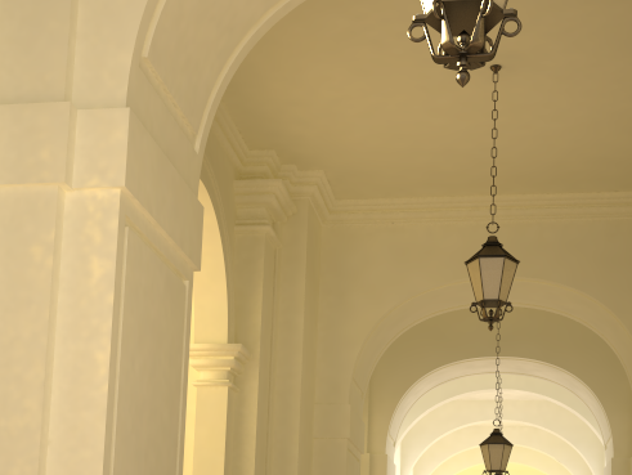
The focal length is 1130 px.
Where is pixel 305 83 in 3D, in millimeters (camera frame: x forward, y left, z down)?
(11616, 109, -1482)

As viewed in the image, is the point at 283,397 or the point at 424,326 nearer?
the point at 283,397

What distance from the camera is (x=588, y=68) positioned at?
1116 cm

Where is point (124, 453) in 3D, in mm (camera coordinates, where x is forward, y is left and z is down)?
(5769, 1003, 1116)

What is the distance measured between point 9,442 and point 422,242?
951 centimetres

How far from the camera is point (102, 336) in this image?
5674 millimetres

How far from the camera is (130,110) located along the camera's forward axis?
602 centimetres

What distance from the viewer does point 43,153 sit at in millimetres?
5893

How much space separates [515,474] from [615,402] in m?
22.3

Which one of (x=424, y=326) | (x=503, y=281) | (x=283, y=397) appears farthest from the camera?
(x=424, y=326)

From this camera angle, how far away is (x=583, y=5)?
10121 mm

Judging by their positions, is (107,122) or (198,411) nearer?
(107,122)

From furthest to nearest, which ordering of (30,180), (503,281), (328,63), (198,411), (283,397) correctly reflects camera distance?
(283,397), (198,411), (328,63), (503,281), (30,180)

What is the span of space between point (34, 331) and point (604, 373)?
547 inches

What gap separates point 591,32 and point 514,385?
13.8 m

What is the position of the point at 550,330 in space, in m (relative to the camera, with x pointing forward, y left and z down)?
(18.40, -3.78, 1.50)

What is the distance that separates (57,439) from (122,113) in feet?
5.62

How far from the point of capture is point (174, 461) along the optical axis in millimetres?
6639

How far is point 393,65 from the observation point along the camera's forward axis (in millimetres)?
11209

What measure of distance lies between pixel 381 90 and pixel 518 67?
1369 mm

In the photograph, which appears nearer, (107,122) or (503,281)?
(107,122)

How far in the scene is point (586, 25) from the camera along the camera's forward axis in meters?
10.4

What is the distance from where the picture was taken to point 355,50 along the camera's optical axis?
10968mm
